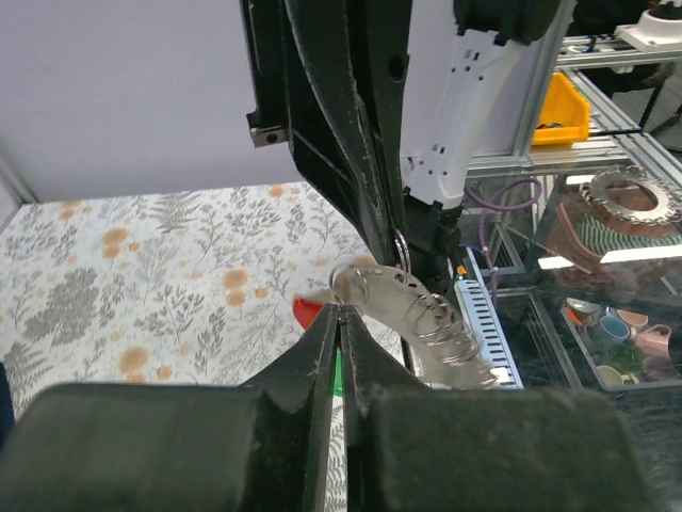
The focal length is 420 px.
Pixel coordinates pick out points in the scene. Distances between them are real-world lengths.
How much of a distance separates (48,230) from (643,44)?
60.99 inches

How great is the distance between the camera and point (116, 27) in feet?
2.134

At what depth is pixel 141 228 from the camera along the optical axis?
750 millimetres

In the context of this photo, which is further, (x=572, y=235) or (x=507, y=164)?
(x=507, y=164)

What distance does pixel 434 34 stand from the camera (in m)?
0.687

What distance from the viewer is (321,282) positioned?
2.100 feet

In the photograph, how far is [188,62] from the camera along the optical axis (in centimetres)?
69.7

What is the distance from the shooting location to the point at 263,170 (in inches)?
33.90

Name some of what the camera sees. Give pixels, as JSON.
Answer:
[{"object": "chain", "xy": [421, 317]}]

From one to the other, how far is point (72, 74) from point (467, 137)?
66.6 centimetres

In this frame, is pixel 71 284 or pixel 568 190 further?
pixel 568 190

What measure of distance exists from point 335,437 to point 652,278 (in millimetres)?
522

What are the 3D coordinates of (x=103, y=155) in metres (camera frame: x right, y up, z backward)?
(-0.473, 0.210, -0.809)

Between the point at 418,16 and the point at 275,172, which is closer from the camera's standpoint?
the point at 418,16

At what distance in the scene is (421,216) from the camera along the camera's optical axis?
20.85 inches

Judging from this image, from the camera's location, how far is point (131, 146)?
2.624ft

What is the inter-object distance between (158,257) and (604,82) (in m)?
1.351

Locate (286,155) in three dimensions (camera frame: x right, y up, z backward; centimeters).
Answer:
(-11.7, 21.6, -83.8)
